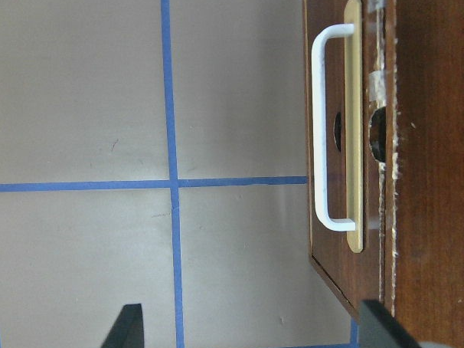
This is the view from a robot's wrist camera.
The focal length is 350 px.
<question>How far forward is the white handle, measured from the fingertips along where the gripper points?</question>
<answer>13.6 cm</answer>
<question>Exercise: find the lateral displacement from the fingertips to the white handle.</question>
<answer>right: 7.9 cm</answer>
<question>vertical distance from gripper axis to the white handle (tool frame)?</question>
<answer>up: 16.1 cm</answer>
